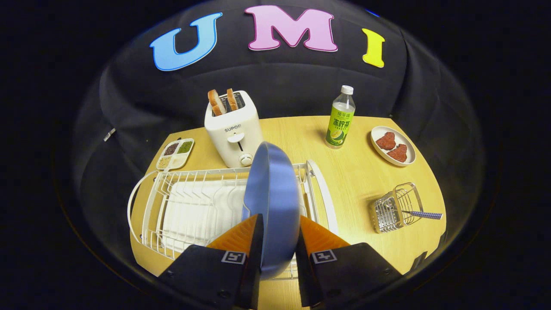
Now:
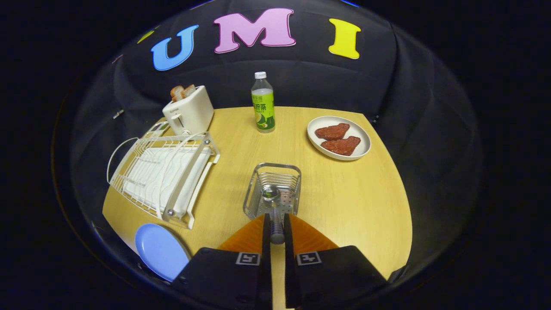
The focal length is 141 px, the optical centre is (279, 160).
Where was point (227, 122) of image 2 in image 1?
[282, 138]
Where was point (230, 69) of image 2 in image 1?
[268, 72]
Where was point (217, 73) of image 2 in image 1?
[251, 76]
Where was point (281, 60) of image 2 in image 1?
[324, 66]
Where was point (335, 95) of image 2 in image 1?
[366, 102]
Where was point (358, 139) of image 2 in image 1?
[405, 146]
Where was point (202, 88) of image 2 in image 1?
[245, 93]
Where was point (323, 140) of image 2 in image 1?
[386, 151]
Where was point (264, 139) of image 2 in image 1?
[341, 156]
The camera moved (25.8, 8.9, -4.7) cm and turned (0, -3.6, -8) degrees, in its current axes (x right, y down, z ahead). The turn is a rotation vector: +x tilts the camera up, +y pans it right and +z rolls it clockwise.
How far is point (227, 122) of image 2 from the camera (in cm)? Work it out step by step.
Match in image 1: (282, 138)
Lens distortion: too large to triangulate
Depth ≈ 50.0 cm
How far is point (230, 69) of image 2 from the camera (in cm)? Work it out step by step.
Match in image 1: (268, 72)
Lens distortion: too large to triangulate
Depth ≈ 47.9 cm
